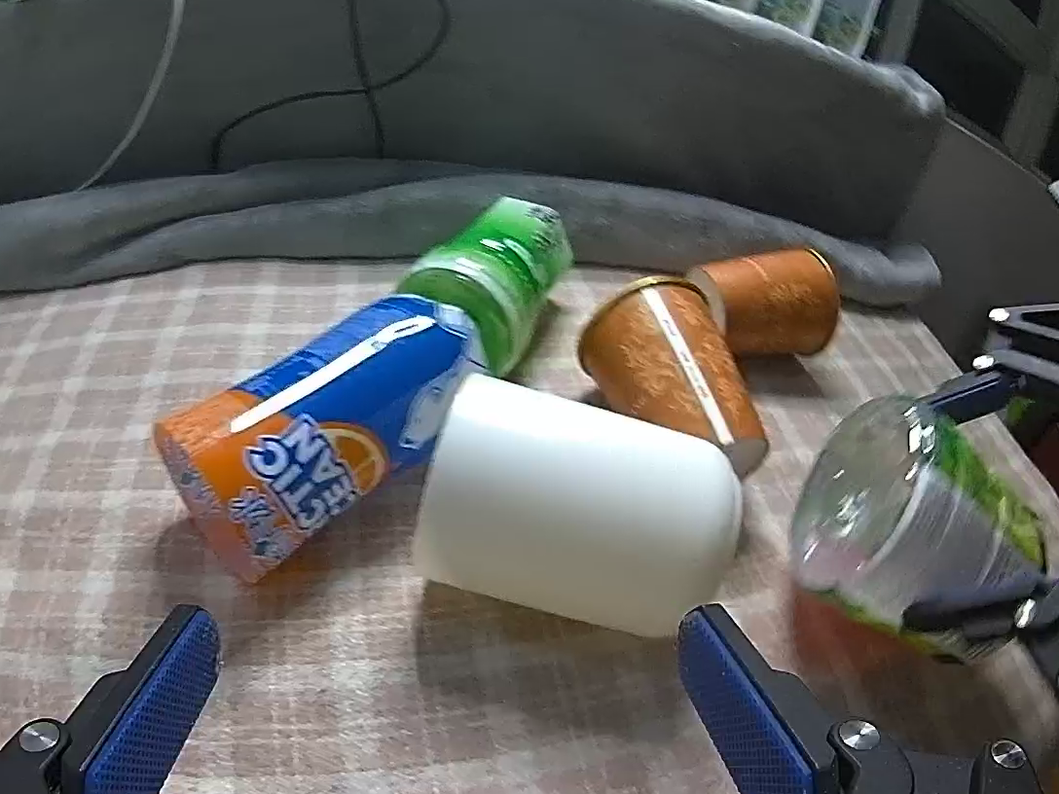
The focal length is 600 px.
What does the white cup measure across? 6.6cm.
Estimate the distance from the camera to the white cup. 16.9cm.
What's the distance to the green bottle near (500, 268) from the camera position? 25.6cm.
